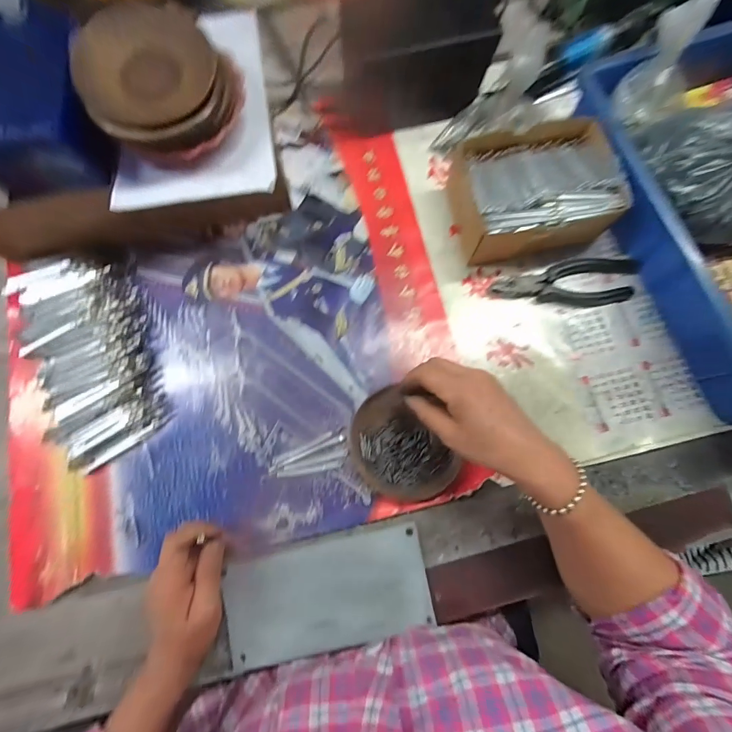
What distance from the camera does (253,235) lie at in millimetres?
445

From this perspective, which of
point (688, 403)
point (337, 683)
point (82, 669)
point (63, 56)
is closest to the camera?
point (337, 683)

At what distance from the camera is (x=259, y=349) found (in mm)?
417

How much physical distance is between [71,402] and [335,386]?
278 mm

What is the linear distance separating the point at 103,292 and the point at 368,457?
353mm

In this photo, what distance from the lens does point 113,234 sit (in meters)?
0.42

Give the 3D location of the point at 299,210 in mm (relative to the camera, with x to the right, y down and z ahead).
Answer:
(-84, -195, 452)

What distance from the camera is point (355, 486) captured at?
0.38 m

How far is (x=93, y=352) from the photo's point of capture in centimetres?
39.0

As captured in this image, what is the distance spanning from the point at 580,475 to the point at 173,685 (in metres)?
0.38

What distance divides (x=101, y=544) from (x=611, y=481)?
536mm

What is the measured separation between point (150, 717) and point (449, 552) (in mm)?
287

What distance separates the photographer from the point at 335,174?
460mm

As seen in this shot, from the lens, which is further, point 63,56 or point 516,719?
point 63,56

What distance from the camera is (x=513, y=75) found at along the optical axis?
382 millimetres

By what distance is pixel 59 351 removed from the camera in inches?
15.20

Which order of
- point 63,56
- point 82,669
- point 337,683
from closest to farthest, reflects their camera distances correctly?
point 337,683 → point 63,56 → point 82,669

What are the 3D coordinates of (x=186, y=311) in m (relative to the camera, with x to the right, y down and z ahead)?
(-0.213, -0.064, 0.427)

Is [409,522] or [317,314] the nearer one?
[409,522]

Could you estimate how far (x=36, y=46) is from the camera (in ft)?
1.00

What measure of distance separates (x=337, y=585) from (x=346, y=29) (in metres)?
0.62

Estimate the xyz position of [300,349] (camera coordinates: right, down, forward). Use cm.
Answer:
(-7.6, -1.9, 41.7)

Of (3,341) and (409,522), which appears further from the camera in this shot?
(3,341)
